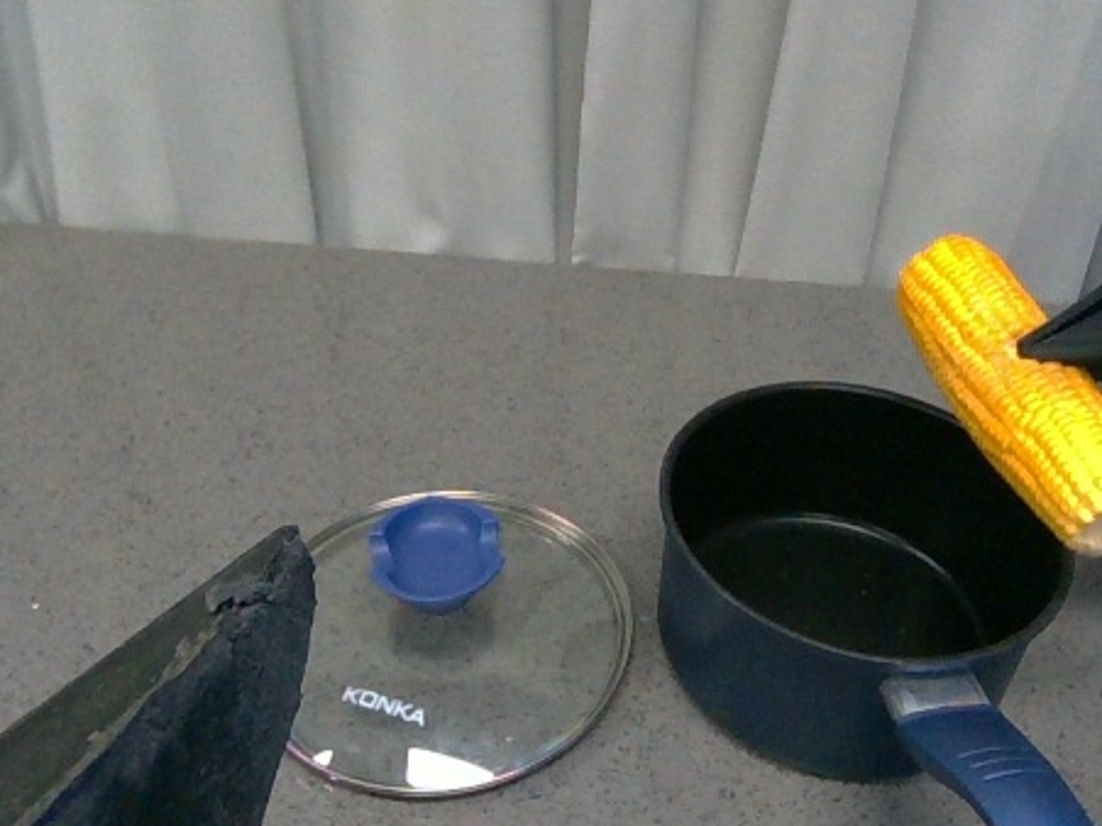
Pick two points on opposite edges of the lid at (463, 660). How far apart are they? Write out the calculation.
True size ≈ 12.3 cm
Edges: (449, 794), (481, 495)
Apparent size = √((481 − 449)² + (794 − 495)²) = 301 px
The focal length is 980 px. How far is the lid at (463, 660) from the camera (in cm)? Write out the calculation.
Distance from the camera = focal length × true size ÷ apparent size = 980 × 12.3 ÷ 301 = 40.0 cm
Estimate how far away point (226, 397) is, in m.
0.58
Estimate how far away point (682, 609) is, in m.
0.40
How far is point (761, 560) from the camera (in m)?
0.48
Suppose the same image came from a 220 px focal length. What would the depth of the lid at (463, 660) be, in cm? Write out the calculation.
Distance from the camera = focal length × true size ÷ apparent size = 220 × 12.3 ÷ 301 = 9.0 cm
